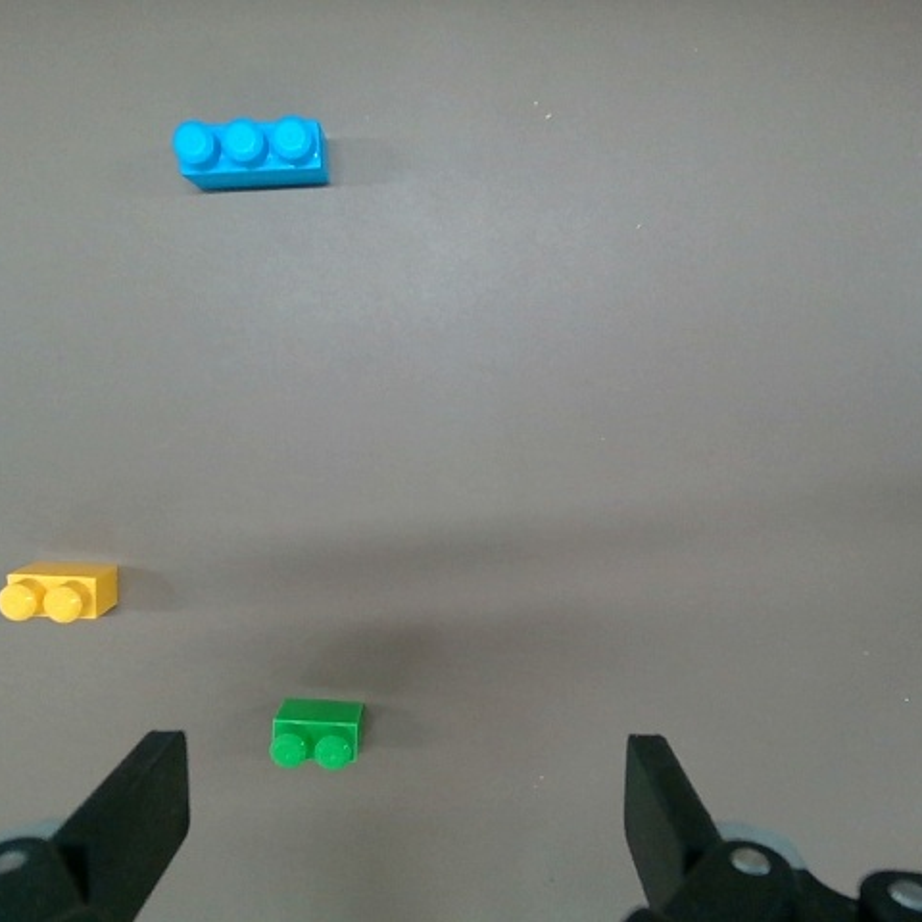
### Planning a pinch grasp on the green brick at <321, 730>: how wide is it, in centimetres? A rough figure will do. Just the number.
6

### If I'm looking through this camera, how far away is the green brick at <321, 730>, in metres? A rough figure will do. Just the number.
0.54

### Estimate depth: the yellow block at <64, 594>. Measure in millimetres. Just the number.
514

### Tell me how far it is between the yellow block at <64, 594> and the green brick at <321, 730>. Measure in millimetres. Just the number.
205

